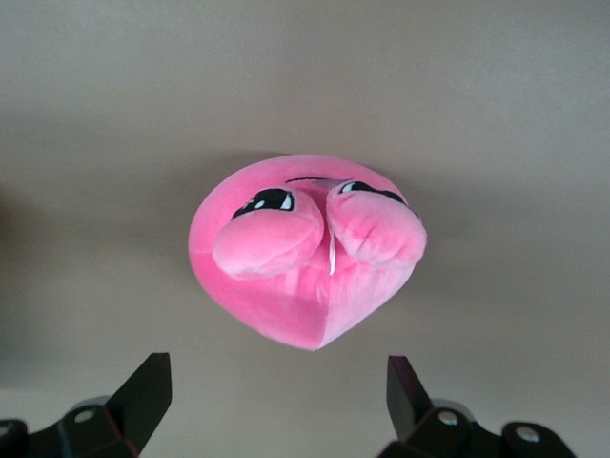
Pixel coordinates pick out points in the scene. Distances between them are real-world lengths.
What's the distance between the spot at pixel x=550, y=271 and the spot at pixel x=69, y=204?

49.8 cm

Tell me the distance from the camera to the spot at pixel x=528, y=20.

31.0 cm

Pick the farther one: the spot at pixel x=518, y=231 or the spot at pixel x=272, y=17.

the spot at pixel x=518, y=231

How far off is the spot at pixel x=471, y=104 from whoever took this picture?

33.2 cm

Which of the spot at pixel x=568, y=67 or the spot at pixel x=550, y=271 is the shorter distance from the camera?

the spot at pixel x=568, y=67

